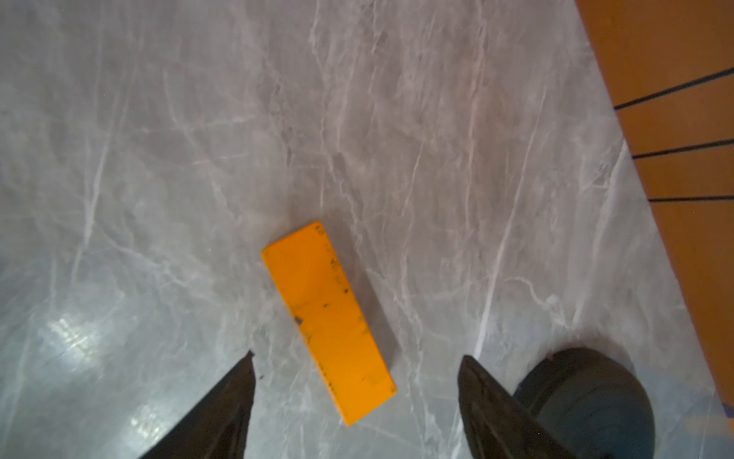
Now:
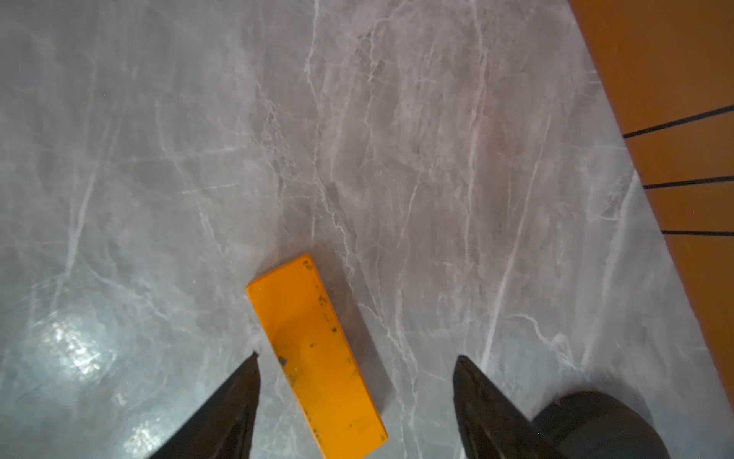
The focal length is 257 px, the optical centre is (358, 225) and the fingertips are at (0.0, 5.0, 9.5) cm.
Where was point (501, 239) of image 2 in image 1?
[499, 206]
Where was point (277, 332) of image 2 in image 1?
[292, 294]
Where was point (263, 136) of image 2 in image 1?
[271, 107]
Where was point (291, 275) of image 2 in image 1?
[304, 240]
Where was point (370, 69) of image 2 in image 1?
[373, 40]
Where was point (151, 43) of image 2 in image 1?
[157, 12]
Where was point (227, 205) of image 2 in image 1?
[238, 175]
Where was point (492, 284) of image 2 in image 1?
[491, 249]
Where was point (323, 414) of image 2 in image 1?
[338, 369]
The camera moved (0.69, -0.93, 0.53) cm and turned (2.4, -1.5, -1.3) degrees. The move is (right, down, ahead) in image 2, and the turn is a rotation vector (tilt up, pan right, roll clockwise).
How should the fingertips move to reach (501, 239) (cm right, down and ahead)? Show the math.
Same point in image 1: (499, 206)
Lens distortion: small, but non-square pixels can throw off triangulation
Depth ≈ 14.4 cm
Right of the camera = (x - centre x) · depth / focal length = (501 - 358) · 14.4 / 257 = 8.0 cm
Down from the camera = (y - centre y) · depth / focal length = (239 - 225) · 14.4 / 257 = 0.8 cm
From the fingertips = (right, down, depth) - fingertips = (8.0, 0.8, 14.4) - (0.0, 5.0, 9.5) = (8.0, -4.2, 4.9) cm
Between the fingers? no
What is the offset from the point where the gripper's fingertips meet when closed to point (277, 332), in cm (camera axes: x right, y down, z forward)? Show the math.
Same point in image 1: (292, 294)
Lens distortion: small
Corrected for the turn = (292, 294) rotated by (-2.4, 1.5, 1.3) degrees = (297, 304)
Shift in y = 304 - 332 = -28 px
Pixels from centre = 304 - 225 = 79 px
Depth = (focal length · move down - pixels from centre · move ahead) / shift = (257 · (-0.93) - 79 · 0.53) / (-28) = (-239.01 - 41.87) / (-28) = -280.88 / (-28) = 10.0 cm
Right of the camera ≈ -3.2 cm
Down from the camera ≈ 3.9 cm
From the fingertips = (right, down, depth) - fingertips = (-3.2, 3.9, 10.0) - (0.0, 5.0, 9.5) = (-3.2, -1.1, 0.5) cm
Between the fingers? maybe
